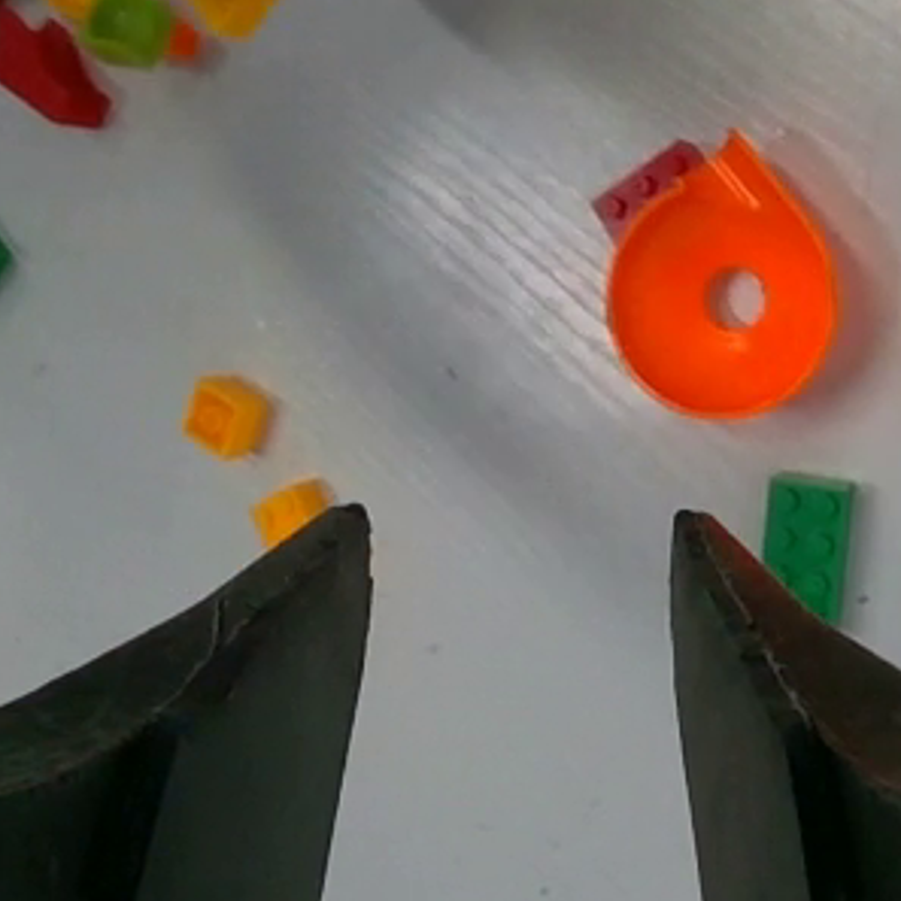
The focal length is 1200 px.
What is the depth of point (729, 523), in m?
0.256
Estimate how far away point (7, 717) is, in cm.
8.4
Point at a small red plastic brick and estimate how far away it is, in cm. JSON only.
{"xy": [31, 59], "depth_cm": 31.3}
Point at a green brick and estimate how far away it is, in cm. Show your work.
Position in the image: (808, 517)
Edges: (761, 541), (848, 552)
Span in the image = sqrt((848 - 761)^2 + (552 - 541)^2) = 88 px
Physical span ≈ 1.7 cm
Depth = focal length * physical span / span in the image = 1200 * 1.7 / 88 = 23.2 cm
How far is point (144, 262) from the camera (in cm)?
32.2
